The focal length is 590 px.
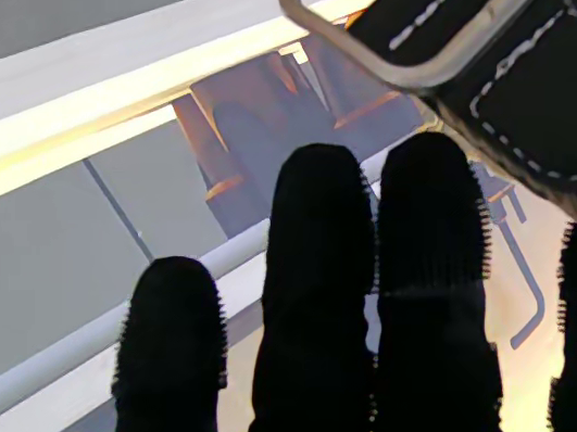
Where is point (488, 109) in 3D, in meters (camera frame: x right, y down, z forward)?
(0.034, -0.018, 0.097)

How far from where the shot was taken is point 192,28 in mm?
441

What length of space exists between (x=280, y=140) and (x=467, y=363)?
35.9 cm

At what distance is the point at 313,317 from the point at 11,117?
33.3cm

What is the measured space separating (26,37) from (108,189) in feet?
0.33

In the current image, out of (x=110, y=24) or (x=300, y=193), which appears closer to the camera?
(x=300, y=193)

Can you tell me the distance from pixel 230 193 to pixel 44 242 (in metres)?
0.12

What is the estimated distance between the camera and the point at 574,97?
92mm

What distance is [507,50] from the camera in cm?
9.8

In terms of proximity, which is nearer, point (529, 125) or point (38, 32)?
point (529, 125)

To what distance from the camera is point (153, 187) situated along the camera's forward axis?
0.41 m

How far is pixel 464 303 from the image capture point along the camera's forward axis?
0.10 meters

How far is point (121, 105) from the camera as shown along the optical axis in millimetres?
412

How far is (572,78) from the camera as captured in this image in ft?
0.30

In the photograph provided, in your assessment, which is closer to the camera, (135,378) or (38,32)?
(135,378)

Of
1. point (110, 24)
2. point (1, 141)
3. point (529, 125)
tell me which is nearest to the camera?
point (529, 125)

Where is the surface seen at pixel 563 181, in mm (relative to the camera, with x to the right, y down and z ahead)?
(44, -6, 90)

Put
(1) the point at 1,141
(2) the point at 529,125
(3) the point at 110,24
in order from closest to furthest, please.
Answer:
(2) the point at 529,125
(1) the point at 1,141
(3) the point at 110,24

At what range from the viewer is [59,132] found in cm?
39.5

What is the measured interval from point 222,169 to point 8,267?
5.50 inches

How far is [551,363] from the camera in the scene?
1.738 feet

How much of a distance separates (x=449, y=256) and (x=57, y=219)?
0.33 m

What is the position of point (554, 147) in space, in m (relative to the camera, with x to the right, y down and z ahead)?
(0.043, -0.011, 0.091)
